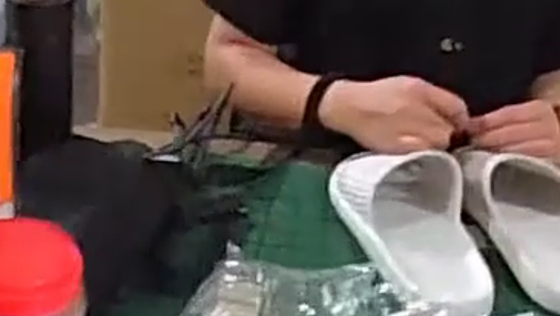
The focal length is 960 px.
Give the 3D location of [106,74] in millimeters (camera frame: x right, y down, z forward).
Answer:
(-409, -198, 2244)

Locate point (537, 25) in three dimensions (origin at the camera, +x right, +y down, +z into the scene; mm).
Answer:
(306, -158, 1176)

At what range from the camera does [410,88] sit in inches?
38.53

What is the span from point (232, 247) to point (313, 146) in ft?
0.937

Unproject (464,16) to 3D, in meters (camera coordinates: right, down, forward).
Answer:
(0.207, -0.160, 1.106)

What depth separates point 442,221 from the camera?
943 mm

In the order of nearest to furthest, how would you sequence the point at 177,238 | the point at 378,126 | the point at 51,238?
1. the point at 51,238
2. the point at 177,238
3. the point at 378,126

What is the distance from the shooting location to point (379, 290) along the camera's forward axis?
2.636 feet

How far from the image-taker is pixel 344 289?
0.813 meters

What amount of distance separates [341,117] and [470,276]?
0.243m

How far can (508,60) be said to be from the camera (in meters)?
1.157

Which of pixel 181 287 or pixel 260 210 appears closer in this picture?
pixel 181 287

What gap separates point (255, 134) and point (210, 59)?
114mm

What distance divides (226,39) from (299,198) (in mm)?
259

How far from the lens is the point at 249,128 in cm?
111.5

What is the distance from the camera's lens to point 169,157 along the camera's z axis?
2.942 ft

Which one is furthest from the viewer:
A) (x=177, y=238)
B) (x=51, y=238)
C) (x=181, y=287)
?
(x=177, y=238)

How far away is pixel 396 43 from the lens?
3.688ft

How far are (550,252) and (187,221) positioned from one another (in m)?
0.328

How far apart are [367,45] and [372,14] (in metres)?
0.035

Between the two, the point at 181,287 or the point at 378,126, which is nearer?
the point at 181,287

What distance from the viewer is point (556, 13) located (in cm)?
118.9
